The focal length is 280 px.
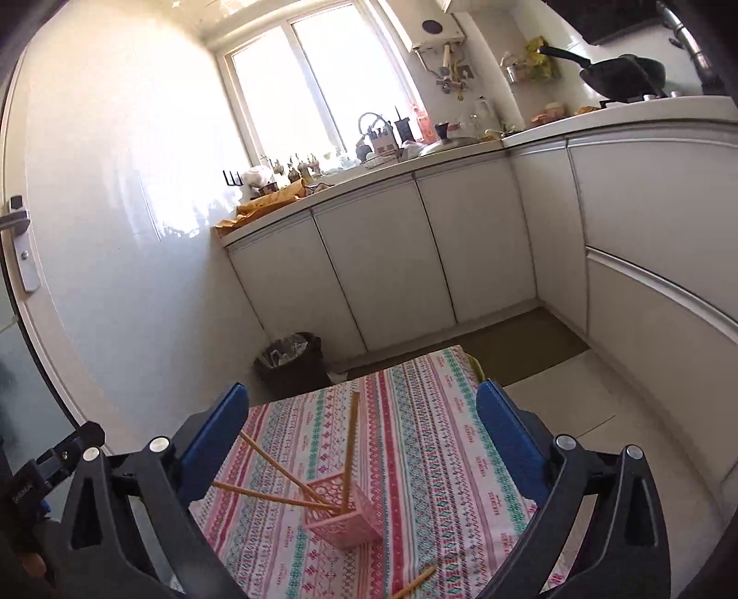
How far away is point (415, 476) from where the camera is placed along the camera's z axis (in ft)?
1.237

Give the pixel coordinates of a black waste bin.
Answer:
[291,357]

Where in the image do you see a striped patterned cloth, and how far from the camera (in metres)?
(429, 429), 0.454 metres

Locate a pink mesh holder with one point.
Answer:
(344, 512)

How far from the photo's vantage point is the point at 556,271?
87.2 centimetres

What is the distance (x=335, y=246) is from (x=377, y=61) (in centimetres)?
129.4

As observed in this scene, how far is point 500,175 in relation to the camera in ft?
2.995

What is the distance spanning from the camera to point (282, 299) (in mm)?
1133

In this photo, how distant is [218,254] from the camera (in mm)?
1005

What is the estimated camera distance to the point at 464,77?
113.6 centimetres

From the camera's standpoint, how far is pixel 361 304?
3.717 feet

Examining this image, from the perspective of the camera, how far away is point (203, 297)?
2.807ft

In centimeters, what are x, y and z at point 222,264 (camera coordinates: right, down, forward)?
(-56.1, -16.4, 101.6)

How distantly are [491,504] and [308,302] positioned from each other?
3.215ft

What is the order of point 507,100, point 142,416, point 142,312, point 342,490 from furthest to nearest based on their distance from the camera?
point 507,100
point 142,312
point 142,416
point 342,490

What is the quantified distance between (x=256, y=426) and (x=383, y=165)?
50.11 inches

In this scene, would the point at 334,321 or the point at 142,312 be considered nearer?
the point at 142,312

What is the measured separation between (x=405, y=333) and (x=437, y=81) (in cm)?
136.7

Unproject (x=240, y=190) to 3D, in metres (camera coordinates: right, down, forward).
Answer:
(-0.654, -0.611, 1.313)

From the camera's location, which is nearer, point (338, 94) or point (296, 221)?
point (296, 221)
